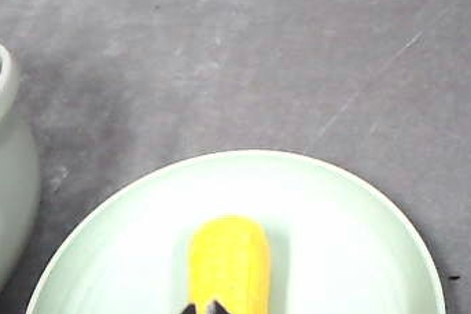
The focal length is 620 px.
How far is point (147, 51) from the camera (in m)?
0.47
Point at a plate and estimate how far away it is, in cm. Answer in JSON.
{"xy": [359, 285], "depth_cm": 30.5}
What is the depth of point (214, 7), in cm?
48.9
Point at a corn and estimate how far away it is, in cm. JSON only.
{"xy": [231, 263], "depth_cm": 28.7}
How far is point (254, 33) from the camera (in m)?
0.46
